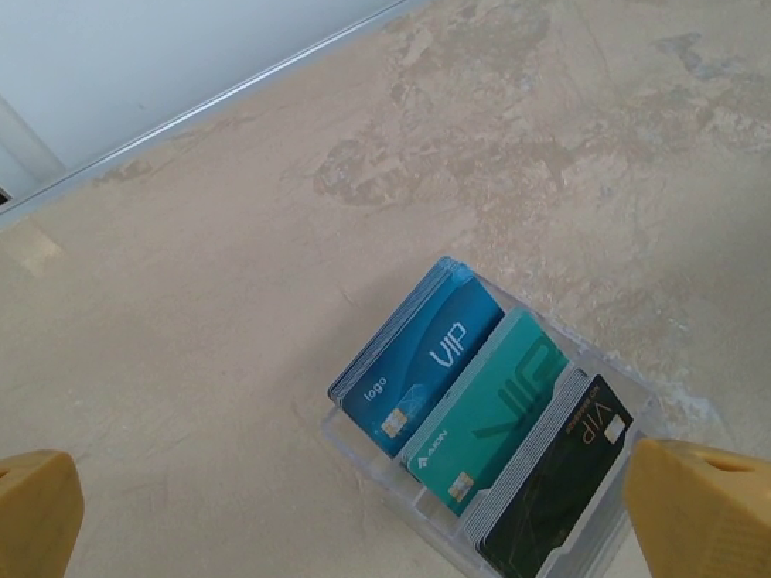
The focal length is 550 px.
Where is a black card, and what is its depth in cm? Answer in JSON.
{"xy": [543, 510], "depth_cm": 21.4}
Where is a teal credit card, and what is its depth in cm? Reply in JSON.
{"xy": [487, 411], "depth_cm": 23.4}
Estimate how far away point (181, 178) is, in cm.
45.3
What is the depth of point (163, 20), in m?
0.52
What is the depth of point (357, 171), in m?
0.41
